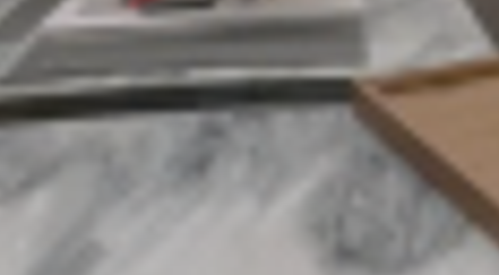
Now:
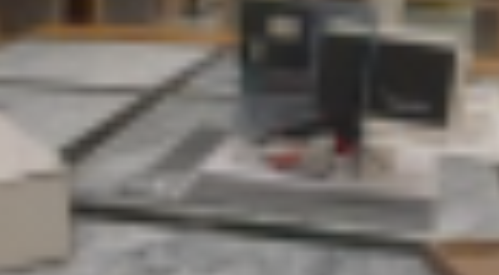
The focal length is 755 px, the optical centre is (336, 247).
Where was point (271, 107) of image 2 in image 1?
out of view
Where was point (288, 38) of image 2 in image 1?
out of view
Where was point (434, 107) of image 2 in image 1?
out of view
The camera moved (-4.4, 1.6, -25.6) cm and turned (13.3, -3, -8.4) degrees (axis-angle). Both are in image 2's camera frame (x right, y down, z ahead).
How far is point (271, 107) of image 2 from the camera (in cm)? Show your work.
Same point in image 1: out of view, so can't triangulate
Depth ≈ 102.2 cm
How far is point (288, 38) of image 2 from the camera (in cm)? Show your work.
Same point in image 1: out of view, so can't triangulate
Depth ≈ 97.9 cm
